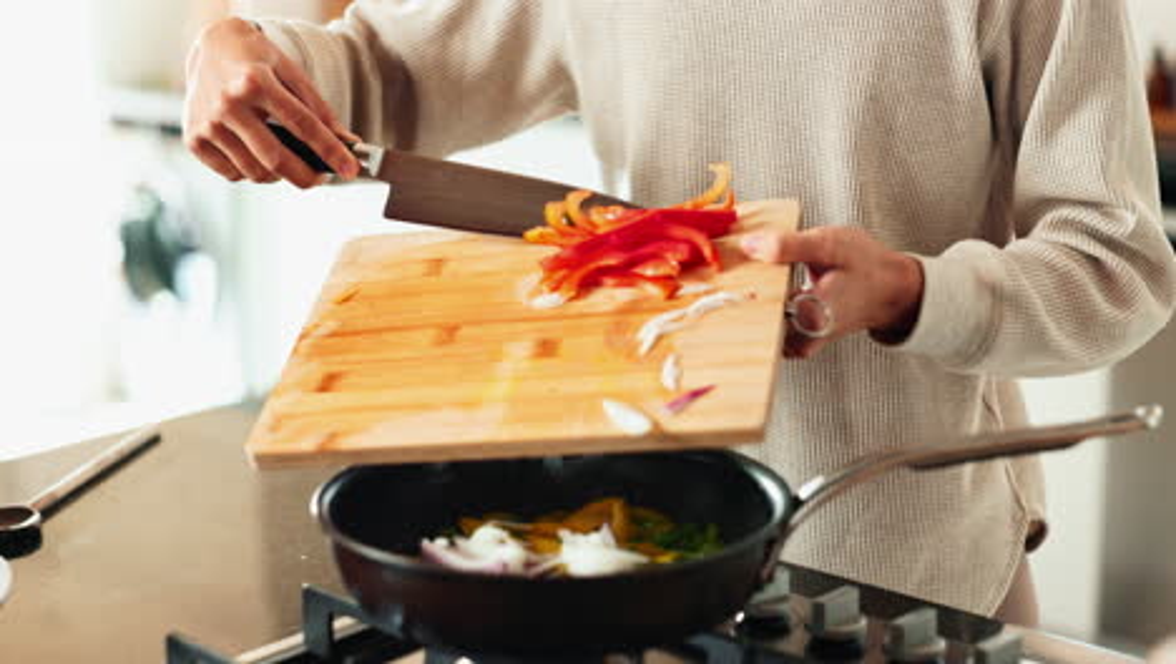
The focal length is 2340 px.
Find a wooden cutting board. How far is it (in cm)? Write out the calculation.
Location: (513, 358)
Endpoints: (282, 373), (780, 338)
Apparent size = √((780 - 282)² + (373 - 338)²) = 499 px
Actual size ≈ 28.6 cm
Distance = focal length · actual size / apparent size = 2340 · 28.6 / 499 = 134.1 cm
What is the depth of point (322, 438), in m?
1.296
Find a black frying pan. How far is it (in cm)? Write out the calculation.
Location: (629, 597)
Endpoints: (343, 574), (1157, 423)
Apparent size = √((1157 - 343)² + (574 - 423)²) = 828 px
Actual size ≈ 43.3 cm
Distance = focal length · actual size / apparent size = 2340 · 43.3 / 828 = 122.4 cm
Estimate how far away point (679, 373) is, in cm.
129.8
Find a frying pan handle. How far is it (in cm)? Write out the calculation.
Location: (963, 456)
Endpoints: (797, 496), (1159, 411)
Apparent size = √((1159 - 797)² + (496 - 411)²) = 372 px
Actual size ≈ 19.9 cm
Distance = focal length · actual size / apparent size = 2340 · 19.9 / 372 = 125.2 cm
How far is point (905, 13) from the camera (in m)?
1.579
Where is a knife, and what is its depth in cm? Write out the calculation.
Location: (451, 189)
Endpoints: (270, 127), (631, 204)
Apparent size = √((631 - 270)² + (204 - 127)²) = 369 px
Actual size ≈ 24.9 cm
Distance = focal length · actual size / apparent size = 2340 · 24.9 / 369 = 157.9 cm
